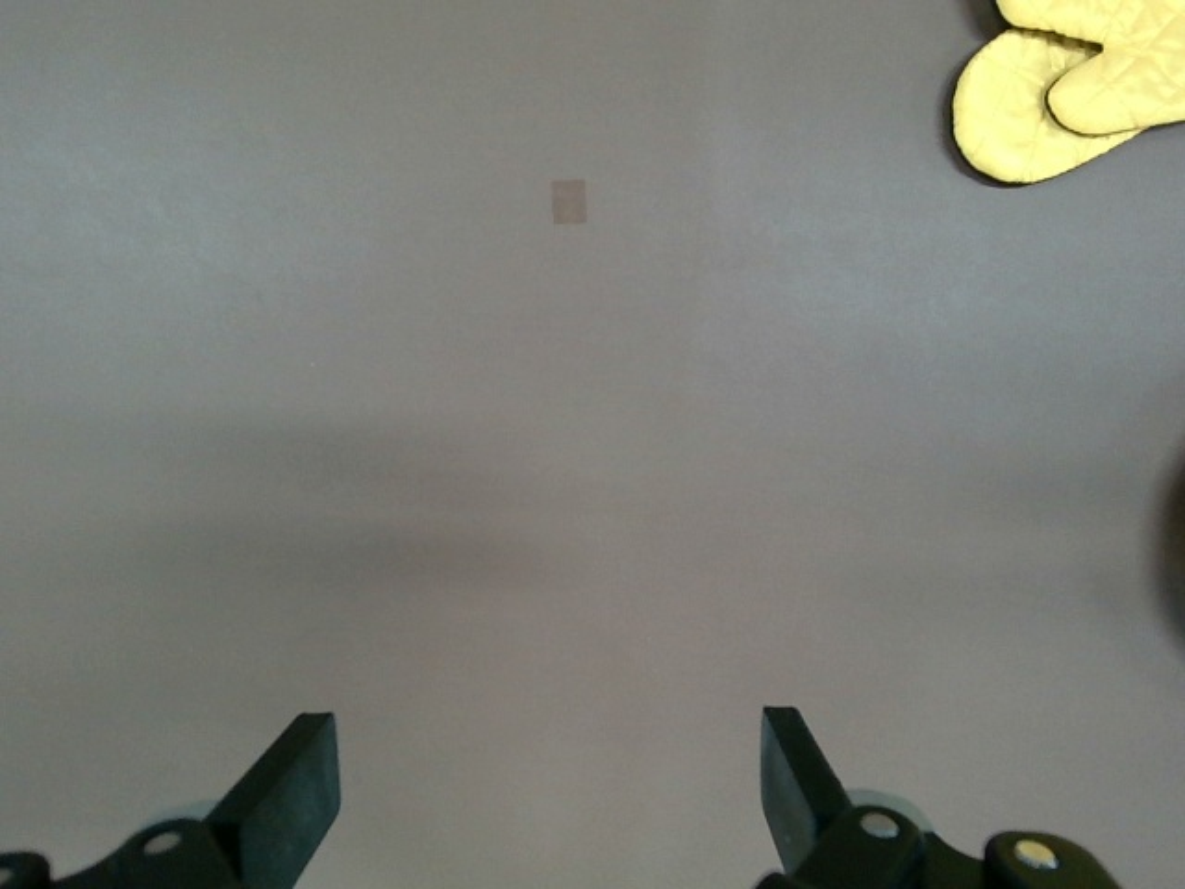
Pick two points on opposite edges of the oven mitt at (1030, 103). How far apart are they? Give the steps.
Actual size ≈ 9.9 cm
Opposite edges: (999, 36), (1062, 171)
Apparent size = sqrt((1062 - 999)^2 + (171 - 36)^2) = 149 px
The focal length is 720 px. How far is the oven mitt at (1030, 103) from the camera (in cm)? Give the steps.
Distance = focal length * actual size / apparent size = 720 * 9.9 / 149 = 47.8 cm
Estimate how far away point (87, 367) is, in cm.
53.1
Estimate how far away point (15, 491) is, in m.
0.547
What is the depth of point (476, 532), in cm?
54.8
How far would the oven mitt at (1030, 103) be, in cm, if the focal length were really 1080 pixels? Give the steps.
Distance = focal length * actual size / apparent size = 1080 * 9.9 / 149 = 71.8 cm
